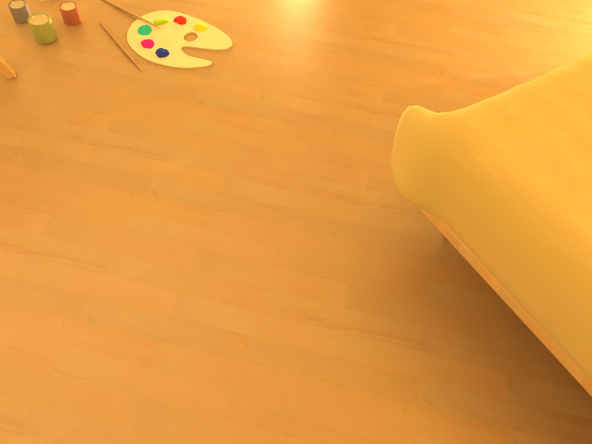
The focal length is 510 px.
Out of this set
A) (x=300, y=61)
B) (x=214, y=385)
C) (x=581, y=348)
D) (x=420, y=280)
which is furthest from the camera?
(x=300, y=61)

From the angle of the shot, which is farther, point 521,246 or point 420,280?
point 420,280

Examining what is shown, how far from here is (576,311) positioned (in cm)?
88

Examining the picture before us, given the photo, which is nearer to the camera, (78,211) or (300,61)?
(78,211)

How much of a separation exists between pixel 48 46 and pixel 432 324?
1.54 meters

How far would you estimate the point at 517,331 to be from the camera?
4.12 ft

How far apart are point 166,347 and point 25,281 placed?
0.39 m

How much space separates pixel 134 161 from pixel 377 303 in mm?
798

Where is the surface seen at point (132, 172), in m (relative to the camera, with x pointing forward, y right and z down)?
(1.46, -0.47, -0.14)

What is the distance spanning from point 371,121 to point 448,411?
911 millimetres

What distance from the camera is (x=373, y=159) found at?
156cm

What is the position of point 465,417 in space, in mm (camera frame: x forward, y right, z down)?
(1127, 373, 429)

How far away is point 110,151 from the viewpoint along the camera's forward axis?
4.92 feet

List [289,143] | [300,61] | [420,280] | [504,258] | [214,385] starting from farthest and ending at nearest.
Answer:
[300,61] > [289,143] > [420,280] > [214,385] > [504,258]

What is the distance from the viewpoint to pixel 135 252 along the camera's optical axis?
4.30 feet

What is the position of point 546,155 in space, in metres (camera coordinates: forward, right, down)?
(1.01, 0.49, -0.13)

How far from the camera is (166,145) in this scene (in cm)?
153

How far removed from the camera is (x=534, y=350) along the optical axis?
123cm

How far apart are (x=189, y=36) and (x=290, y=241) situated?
94 cm

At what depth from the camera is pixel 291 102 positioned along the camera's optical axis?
168 cm

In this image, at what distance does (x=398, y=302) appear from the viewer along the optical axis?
50.4 inches

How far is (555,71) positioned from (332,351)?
0.83m
